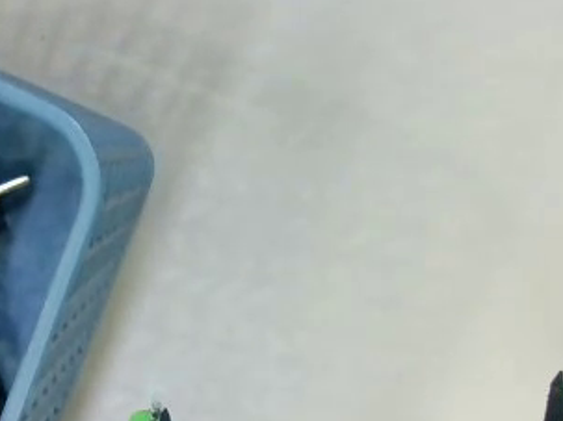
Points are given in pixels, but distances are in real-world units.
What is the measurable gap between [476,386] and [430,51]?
0.157m

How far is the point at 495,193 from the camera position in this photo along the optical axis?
0.298 metres

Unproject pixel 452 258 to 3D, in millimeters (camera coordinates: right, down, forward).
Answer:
(78, 22, 301)

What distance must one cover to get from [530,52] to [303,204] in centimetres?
12.7

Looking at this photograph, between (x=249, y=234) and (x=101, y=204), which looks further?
(x=249, y=234)

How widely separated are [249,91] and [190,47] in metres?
0.033

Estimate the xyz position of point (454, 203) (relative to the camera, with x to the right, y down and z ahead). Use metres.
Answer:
(0.078, -0.003, 0.299)

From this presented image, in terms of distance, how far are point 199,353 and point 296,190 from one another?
8.8 cm

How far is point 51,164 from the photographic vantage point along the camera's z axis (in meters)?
0.294

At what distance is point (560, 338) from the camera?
305 millimetres

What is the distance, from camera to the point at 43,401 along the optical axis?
22.4 centimetres

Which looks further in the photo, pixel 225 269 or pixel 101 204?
pixel 225 269

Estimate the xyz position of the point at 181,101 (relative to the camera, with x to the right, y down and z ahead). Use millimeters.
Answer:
(-44, -49, 295)

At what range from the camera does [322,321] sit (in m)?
0.305

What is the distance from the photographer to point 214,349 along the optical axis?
1.008 feet

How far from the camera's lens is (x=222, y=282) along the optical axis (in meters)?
0.304

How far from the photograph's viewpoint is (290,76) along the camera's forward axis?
29.4 centimetres

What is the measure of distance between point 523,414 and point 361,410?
3.23 inches

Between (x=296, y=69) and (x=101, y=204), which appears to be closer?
(x=101, y=204)

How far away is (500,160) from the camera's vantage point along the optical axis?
296 millimetres

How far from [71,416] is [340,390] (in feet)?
0.435
